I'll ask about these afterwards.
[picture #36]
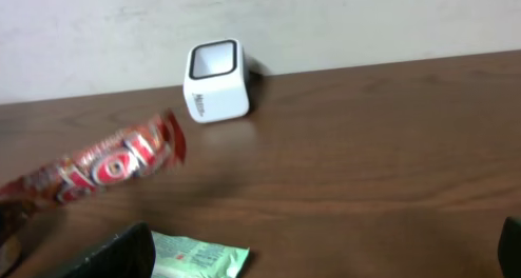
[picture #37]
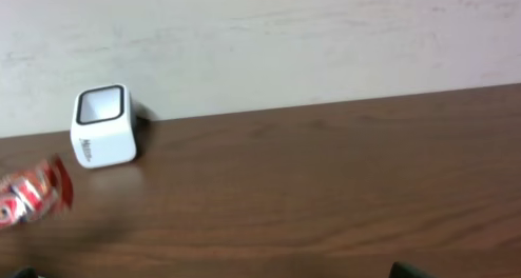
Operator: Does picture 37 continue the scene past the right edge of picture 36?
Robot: yes
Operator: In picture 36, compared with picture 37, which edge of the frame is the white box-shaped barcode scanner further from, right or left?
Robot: left
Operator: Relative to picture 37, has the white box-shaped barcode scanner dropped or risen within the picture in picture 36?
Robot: risen
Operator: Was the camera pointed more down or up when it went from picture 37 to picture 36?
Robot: down
